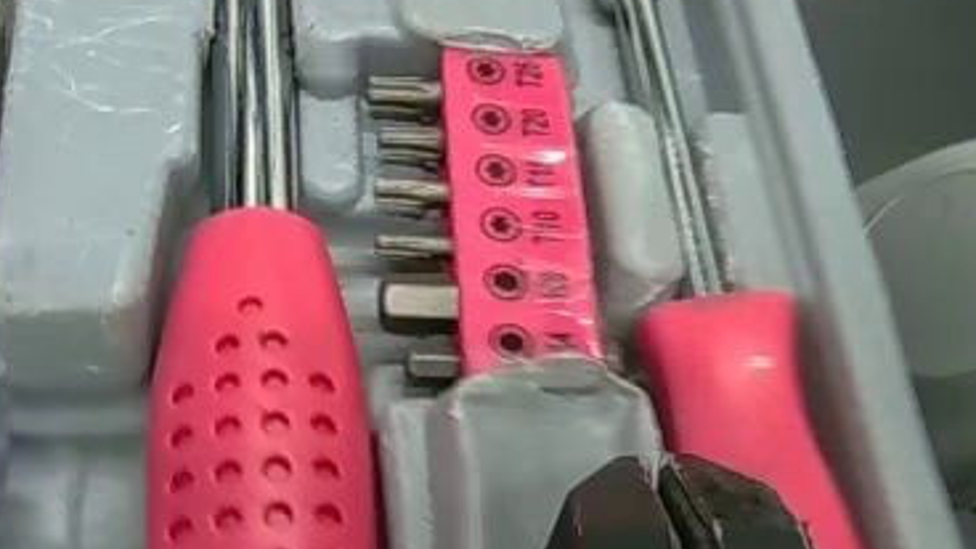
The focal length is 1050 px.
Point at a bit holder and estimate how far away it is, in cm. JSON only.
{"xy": [505, 202], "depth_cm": 11.9}
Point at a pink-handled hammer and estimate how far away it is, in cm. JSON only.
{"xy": [261, 521], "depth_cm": 9.3}
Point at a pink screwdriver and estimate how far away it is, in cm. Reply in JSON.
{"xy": [738, 391], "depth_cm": 11.3}
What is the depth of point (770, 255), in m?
0.13
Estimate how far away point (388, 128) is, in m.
0.12
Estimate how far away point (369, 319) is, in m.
0.12
